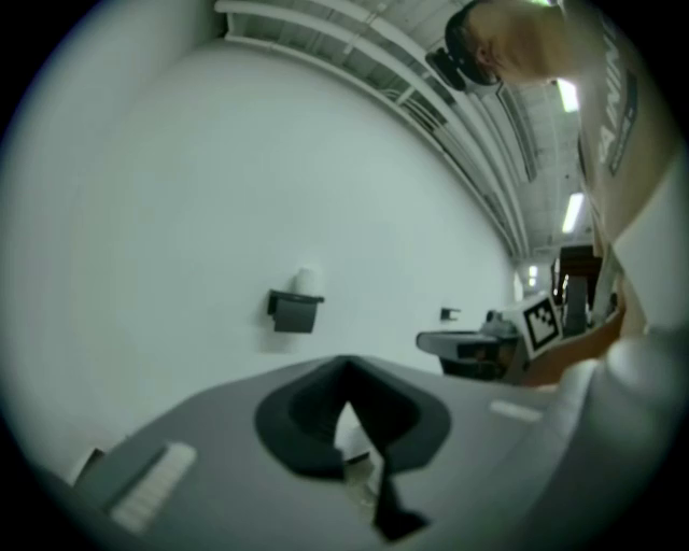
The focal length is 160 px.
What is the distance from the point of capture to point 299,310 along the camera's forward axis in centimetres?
50.7

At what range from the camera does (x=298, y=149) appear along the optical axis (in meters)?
0.612

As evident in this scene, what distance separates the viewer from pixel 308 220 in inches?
24.98

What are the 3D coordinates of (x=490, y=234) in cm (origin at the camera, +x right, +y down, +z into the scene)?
(234.0, -66.5, 209.8)

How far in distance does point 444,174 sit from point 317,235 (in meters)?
1.507

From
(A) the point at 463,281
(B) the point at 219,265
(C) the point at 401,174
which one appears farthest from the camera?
(A) the point at 463,281

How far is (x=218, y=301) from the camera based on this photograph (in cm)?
46.1

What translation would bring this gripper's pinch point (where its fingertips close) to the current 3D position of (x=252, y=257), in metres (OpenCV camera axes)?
(-0.340, -0.114, 0.415)

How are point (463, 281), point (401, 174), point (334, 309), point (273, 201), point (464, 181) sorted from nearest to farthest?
1. point (273, 201)
2. point (334, 309)
3. point (401, 174)
4. point (463, 281)
5. point (464, 181)

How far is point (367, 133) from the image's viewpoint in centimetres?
82.6

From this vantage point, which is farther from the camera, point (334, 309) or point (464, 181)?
point (464, 181)

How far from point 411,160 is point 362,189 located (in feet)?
2.114

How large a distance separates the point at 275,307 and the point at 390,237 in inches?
26.60

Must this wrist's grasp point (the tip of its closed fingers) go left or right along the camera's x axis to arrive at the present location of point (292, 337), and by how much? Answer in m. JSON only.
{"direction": "left", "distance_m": 0.217}

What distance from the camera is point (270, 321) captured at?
548 mm

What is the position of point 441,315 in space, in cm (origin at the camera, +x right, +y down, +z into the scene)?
(72.9, 31.6, 112.2)

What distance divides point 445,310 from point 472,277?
761mm

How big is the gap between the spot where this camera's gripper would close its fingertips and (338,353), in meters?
0.642

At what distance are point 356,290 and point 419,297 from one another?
0.489 m

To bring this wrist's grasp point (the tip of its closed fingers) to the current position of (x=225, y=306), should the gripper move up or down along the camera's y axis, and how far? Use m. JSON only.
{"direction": "down", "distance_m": 0.054}

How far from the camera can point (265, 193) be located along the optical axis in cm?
54.8

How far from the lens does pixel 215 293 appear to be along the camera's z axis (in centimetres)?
45.9

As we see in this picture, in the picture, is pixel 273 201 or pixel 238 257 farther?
pixel 273 201

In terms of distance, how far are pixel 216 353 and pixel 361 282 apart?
650 millimetres

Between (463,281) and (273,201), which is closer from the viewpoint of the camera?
(273,201)

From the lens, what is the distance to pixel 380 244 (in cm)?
82.6

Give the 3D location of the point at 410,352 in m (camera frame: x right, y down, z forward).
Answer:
(0.406, 0.494, 0.935)
